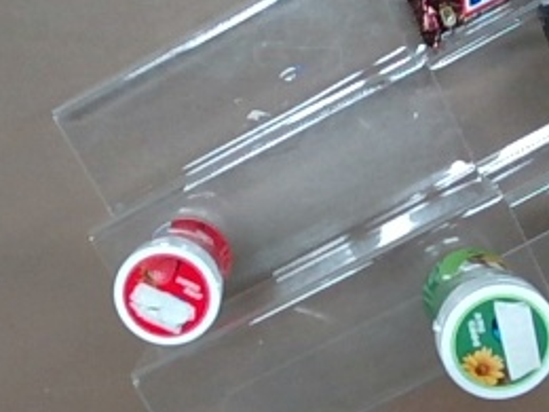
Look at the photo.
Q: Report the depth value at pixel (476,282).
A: The camera is 370 millimetres from pixel (476,282).
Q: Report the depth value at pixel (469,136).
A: The camera is 581 millimetres from pixel (469,136).
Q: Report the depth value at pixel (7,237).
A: The camera is 602 millimetres from pixel (7,237).
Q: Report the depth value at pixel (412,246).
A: The camera is 512 millimetres from pixel (412,246).
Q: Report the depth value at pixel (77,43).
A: The camera is 576 millimetres from pixel (77,43).
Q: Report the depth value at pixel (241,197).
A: The camera is 586 millimetres from pixel (241,197).
